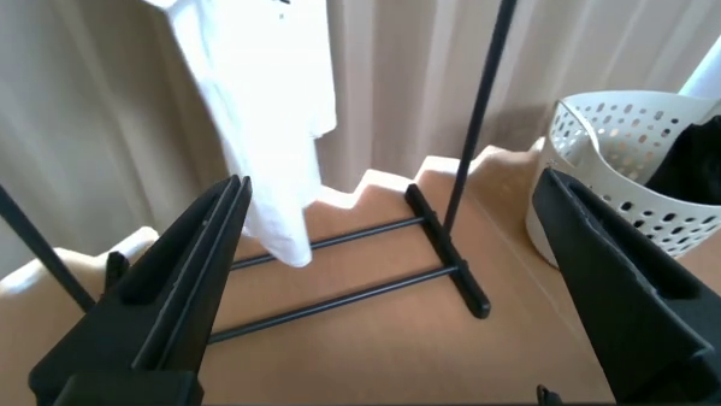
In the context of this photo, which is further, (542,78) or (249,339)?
(542,78)

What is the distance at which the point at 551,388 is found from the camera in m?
0.745

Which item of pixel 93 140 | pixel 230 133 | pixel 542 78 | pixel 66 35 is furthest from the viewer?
pixel 542 78

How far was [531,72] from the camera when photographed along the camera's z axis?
3.244ft

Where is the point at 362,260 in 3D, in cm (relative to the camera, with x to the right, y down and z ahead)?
(0.6, 13.6, 94.5)

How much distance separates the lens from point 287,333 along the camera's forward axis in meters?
0.820

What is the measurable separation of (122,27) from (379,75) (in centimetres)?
48.2

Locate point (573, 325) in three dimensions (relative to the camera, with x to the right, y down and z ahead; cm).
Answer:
(45.4, 26.1, 83.4)

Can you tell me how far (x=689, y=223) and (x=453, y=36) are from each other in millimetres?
564

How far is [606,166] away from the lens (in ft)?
2.255

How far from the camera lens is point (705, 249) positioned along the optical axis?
97.8 cm

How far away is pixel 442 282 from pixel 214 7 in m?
0.762

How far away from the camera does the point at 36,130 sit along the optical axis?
705 millimetres

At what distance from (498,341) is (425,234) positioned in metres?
0.307

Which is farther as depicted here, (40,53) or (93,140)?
(93,140)

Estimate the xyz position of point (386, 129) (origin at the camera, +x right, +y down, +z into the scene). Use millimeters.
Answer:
(66, -185, 983)

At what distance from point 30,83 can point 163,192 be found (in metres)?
0.302

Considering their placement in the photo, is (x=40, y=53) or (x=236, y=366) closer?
(x=40, y=53)

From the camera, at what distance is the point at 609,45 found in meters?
1.004

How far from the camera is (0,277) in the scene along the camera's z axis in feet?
2.986

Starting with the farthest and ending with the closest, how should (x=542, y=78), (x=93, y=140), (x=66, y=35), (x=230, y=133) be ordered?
(x=542, y=78) → (x=93, y=140) → (x=66, y=35) → (x=230, y=133)

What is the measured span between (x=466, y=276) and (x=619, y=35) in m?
0.733

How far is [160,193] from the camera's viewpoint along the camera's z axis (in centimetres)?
87.0
